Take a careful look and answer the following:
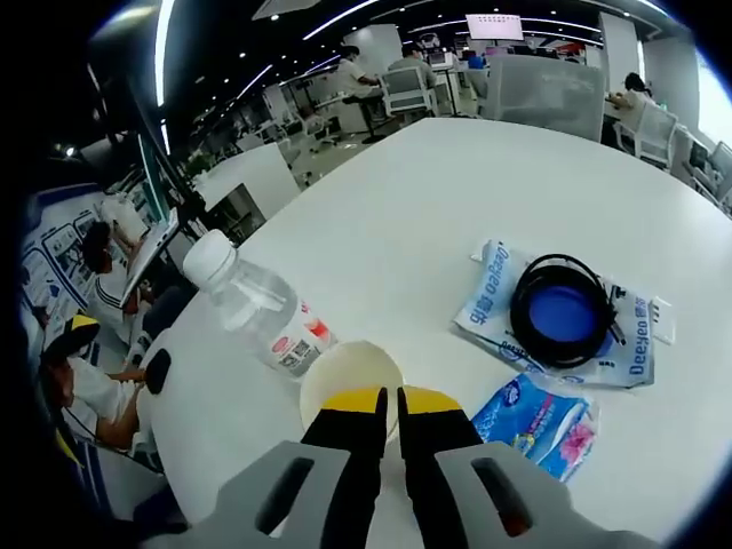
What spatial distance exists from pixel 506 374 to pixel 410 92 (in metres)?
2.936

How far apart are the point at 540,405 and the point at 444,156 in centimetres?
52.7

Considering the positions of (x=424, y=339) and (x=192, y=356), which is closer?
(x=424, y=339)

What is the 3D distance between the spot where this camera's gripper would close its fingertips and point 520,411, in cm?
10.5

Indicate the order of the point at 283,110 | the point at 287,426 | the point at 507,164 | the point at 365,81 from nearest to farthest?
1. the point at 287,426
2. the point at 507,164
3. the point at 365,81
4. the point at 283,110

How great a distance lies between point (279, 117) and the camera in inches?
158.36

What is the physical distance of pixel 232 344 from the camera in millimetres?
305

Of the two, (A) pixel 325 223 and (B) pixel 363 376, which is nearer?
(B) pixel 363 376

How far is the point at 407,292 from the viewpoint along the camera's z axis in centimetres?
28.2

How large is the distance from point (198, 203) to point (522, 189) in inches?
31.40

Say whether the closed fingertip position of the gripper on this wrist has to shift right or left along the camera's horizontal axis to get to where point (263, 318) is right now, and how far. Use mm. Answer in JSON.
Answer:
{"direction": "left", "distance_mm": 87}

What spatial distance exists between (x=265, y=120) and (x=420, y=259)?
18.659 feet

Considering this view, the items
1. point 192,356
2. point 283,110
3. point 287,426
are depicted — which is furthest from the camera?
point 283,110

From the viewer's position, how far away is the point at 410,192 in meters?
0.425

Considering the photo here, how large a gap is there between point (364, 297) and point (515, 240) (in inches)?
8.31

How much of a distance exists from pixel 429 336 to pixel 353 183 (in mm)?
411

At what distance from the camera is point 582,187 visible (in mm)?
319

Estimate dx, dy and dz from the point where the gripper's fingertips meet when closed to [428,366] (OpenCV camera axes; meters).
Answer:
(0.030, 0.028, 0.091)

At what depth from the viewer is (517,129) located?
0.551 metres

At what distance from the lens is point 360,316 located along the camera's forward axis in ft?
0.913

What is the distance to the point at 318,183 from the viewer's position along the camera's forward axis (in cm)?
58.5

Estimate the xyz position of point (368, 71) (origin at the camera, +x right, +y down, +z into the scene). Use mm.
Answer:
(-228, -2838, 2383)

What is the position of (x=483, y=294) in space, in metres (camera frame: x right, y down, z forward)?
(0.097, 0.015, 0.228)

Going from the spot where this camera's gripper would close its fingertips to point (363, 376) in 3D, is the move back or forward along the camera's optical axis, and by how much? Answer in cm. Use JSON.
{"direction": "forward", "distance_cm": 2.2}

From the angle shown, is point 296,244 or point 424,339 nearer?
point 424,339

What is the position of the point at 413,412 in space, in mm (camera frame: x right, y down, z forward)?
(11, 54, 87)

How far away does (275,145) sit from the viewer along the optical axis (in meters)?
1.604
